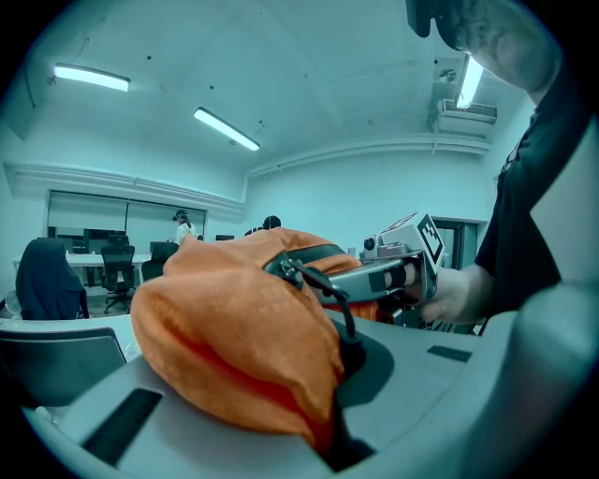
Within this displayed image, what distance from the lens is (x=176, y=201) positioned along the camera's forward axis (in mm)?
2464

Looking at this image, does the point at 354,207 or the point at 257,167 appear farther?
the point at 257,167

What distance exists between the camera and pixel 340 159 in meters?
2.466

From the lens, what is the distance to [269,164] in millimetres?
2961

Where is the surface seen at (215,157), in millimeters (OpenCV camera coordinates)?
(-2023, -1978, 2852)

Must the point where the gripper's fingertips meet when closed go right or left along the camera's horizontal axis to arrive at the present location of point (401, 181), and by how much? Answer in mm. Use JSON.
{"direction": "right", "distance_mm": 1682}

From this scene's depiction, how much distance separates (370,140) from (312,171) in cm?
126.1

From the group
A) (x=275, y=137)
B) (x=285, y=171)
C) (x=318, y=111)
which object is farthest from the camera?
(x=285, y=171)

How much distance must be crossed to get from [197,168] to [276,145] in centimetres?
185.4

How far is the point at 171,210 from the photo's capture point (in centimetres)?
249.1

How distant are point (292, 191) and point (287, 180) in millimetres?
324

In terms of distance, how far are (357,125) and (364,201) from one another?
1408 mm

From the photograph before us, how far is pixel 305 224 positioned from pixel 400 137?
87.13 inches

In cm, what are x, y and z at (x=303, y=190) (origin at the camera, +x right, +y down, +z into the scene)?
(8.8, -101.0, 282.7)

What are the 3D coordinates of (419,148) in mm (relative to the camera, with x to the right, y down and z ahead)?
(1825, -1383, 1535)

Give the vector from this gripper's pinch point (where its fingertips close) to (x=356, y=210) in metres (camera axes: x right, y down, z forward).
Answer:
(0.970, -0.542, 2.209)

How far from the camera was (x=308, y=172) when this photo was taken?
279.0 cm

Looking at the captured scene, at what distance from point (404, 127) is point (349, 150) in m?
1.170

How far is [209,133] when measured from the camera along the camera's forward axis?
2268mm

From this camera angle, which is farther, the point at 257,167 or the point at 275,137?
the point at 257,167

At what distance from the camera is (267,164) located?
3002 millimetres

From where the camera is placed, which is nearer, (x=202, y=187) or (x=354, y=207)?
(x=354, y=207)

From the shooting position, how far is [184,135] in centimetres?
214.6

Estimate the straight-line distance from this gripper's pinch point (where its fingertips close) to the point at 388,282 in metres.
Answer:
0.080

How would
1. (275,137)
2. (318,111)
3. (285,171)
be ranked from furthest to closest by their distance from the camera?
(285,171), (275,137), (318,111)

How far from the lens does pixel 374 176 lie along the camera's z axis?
7.099 feet
